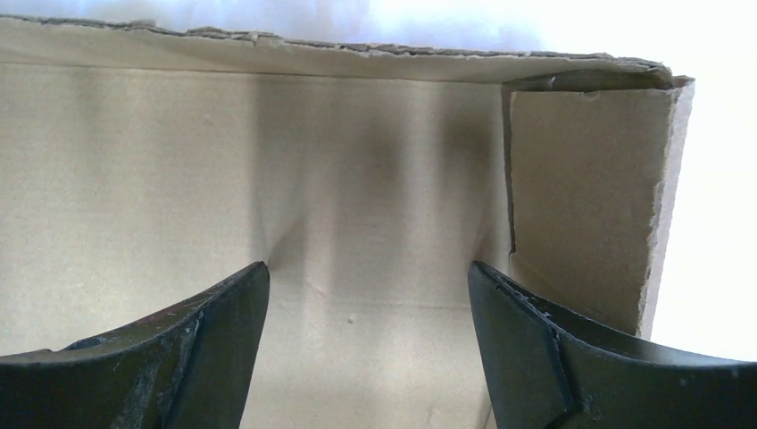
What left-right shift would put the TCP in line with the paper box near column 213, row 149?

57 mm to the left.

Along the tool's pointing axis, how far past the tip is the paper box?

30 mm.

